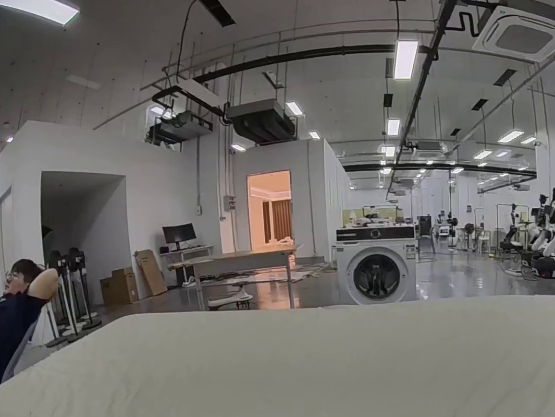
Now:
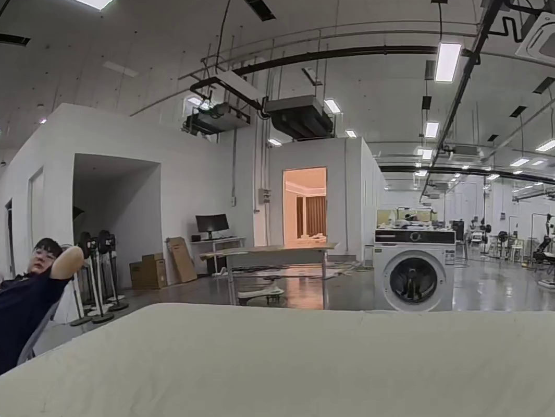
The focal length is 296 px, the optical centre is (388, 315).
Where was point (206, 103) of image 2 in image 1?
[168, 112]
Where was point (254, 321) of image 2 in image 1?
[219, 324]
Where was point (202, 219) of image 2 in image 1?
[169, 230]
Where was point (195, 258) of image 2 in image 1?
[164, 269]
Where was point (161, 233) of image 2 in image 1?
[130, 246]
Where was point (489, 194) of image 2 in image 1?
[454, 188]
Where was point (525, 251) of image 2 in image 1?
[492, 241]
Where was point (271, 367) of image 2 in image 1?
[234, 363]
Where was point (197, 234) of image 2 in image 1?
[165, 246]
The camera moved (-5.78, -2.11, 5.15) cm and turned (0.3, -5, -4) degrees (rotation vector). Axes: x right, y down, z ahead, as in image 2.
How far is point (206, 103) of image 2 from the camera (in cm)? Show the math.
Same point in image 1: (168, 112)
Lens distortion: too large to triangulate
Depth ≈ 419.0 cm
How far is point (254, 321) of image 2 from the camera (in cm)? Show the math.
Same point in image 1: (219, 324)
Lens distortion: too large to triangulate
Depth ≈ 87.3 cm
